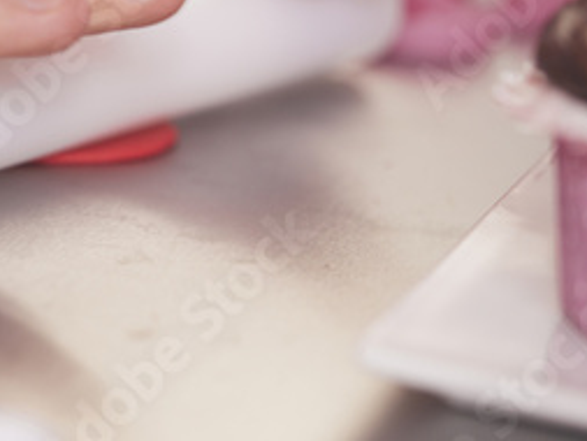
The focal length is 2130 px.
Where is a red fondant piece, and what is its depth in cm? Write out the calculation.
Pixel: (119, 149)
Edge pixels: (40, 163), (177, 135)
Apparent span = √((177 − 40)² + (163 − 135)²) = 140 px
True span ≈ 3.0 cm
Distance = focal length × true span / apparent span = 2130 × 3.0 / 140 = 45.6 cm
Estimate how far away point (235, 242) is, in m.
0.408
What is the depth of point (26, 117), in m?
0.427
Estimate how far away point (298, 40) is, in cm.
50.4
